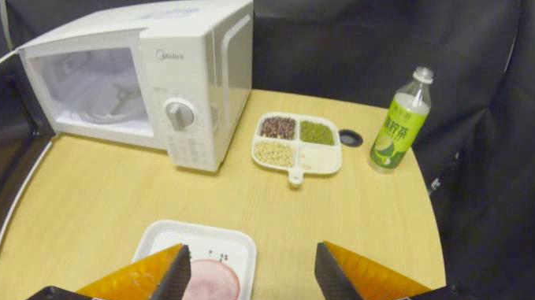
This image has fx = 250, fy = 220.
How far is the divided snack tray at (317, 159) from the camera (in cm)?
46.4
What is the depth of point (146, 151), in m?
0.456
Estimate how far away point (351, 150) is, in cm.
46.0
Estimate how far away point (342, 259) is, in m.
0.117
